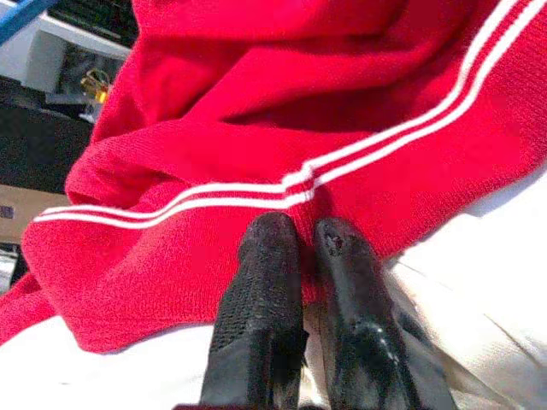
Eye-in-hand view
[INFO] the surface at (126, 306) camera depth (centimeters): 11.1
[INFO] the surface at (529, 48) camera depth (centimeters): 8.7
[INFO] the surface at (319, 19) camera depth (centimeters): 9.6
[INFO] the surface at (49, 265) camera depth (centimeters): 13.7
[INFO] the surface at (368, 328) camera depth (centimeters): 5.8
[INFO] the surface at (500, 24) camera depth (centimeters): 9.2
